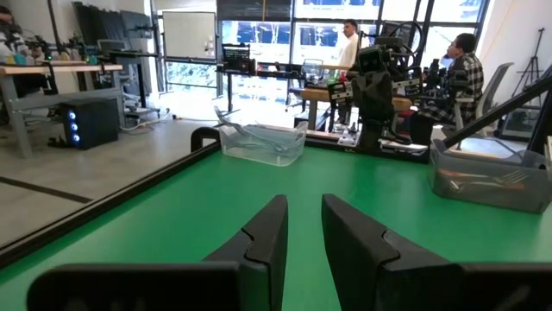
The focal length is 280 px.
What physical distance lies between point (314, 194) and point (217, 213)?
179 mm

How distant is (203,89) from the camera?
4.665 meters

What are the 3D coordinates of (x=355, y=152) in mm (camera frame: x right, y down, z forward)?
(207, -16, 750)

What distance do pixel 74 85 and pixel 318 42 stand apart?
3285 millimetres

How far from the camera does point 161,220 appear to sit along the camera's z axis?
0.412 metres

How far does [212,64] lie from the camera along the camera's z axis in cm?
439.9

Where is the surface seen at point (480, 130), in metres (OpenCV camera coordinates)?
(0.493, -0.069, 0.675)

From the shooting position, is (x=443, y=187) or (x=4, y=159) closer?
(x=443, y=187)

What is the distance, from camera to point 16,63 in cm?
246.1

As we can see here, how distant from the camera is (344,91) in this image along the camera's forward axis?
0.601 m

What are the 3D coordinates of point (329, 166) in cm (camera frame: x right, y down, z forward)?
(11.7, 1.8, 65.3)

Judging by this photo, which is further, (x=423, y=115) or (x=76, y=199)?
(x=423, y=115)

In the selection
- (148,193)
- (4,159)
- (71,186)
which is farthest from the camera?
(4,159)

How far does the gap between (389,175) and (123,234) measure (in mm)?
517

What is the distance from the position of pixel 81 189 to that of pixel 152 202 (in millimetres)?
2144

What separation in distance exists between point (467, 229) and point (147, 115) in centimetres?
440.7

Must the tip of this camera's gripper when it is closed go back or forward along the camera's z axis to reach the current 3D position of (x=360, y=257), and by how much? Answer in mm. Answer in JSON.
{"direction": "back", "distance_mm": 42}

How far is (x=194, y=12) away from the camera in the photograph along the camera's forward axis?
4265 mm

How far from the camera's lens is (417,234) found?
410mm

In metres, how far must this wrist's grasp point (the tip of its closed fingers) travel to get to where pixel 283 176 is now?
0.473

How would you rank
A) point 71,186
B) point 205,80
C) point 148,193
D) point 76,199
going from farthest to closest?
1. point 205,80
2. point 71,186
3. point 76,199
4. point 148,193

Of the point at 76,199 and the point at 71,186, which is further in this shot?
the point at 71,186

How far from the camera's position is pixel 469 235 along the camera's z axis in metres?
0.415

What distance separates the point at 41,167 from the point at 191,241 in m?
2.930

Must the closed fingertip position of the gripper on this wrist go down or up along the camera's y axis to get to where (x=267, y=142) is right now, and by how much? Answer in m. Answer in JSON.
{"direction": "up", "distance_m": 0.056}

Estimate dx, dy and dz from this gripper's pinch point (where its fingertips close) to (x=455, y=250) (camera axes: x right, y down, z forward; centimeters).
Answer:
(23.2, 10.7, 26.8)

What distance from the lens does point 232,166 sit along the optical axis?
2.049ft
